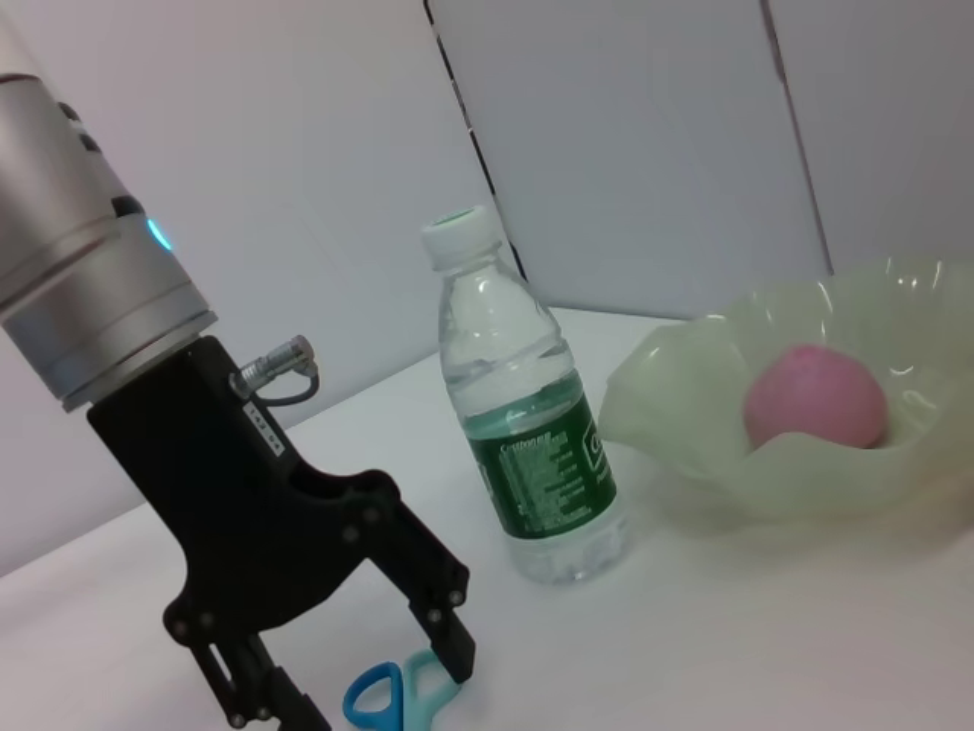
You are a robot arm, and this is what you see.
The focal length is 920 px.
Can u tell how long the bottle is
Give it in centimeters. 17.9 centimetres.
Would you say the bottle or the pale green fruit plate is farther from the camera? The pale green fruit plate.
More than 10 centimetres wide: is that true of the bottle? No.
